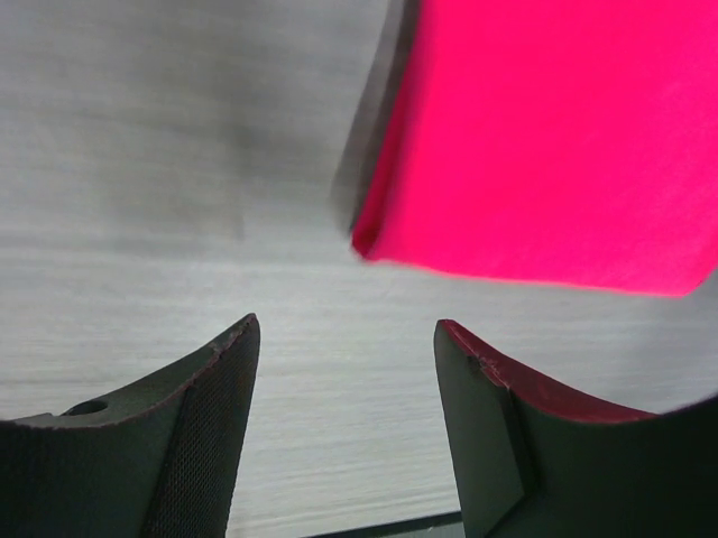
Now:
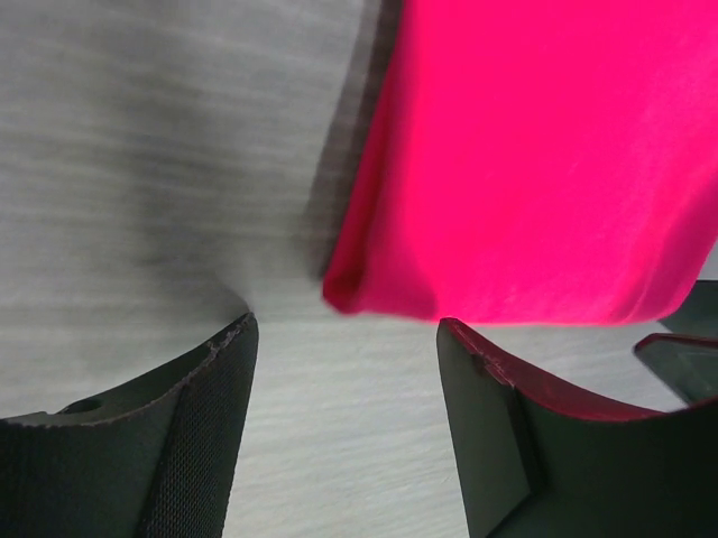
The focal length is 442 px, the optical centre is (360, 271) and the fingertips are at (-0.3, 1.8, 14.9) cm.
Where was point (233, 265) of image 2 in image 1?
[275, 214]
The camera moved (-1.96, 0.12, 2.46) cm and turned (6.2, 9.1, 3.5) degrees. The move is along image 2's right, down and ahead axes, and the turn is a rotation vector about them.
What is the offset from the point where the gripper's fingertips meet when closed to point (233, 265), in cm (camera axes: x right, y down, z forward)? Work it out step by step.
Same point in image 1: (275, 214)
Lens distortion: small
With the camera's turn undone = (275, 214) rotated by (-6.2, -9.1, -3.5) degrees = (198, 268)
Parallax in x = 198 − 233 = -35 px
Pixels from centre = 198 − 360 = -162 px
Depth = (focal length × move right − pixels from centre × move ahead) / parallax = (442 × (-1.96) − (-162) × 2.46) / (-35) = (-866.32 − (-398.52)) / (-35) = -467.8 / (-35) = 13.4 cm
Right of the camera = (x − centre x) × depth / focal length = (233 − 360) × 13.4 / 442 = -3.9 cm
Down from the camera = (y − centre y) × depth / focal length = (265 − 271) × 13.4 / 442 = -0.2 cm
Offset = (right, down, depth) − fingertips = (-3.9, -0.2, 13.4) − (-0.3, 1.8, 14.9) = (-3.6, -2.0, -1.5) cm
Between the fingers? no
